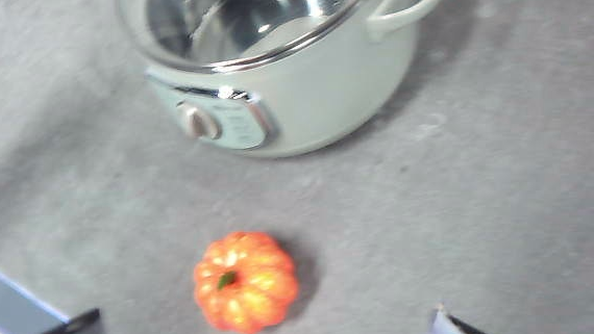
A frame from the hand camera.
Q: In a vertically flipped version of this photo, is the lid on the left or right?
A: Left
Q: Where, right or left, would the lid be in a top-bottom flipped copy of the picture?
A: Left
